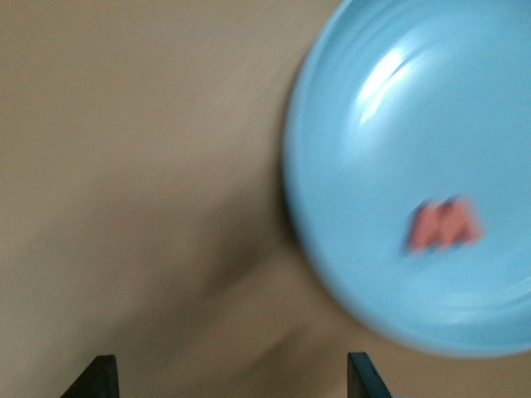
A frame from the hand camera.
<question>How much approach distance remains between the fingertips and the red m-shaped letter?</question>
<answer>3.7 centimetres</answer>
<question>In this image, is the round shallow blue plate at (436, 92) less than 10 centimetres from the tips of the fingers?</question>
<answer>no</answer>
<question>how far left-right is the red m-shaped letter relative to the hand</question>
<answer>right: 10.4 centimetres</answer>
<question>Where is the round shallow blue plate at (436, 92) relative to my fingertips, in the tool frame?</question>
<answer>right: 10.0 centimetres; up: 11.8 centimetres; forward: 4.3 centimetres</answer>
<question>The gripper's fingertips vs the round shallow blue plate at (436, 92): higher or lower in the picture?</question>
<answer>lower</answer>
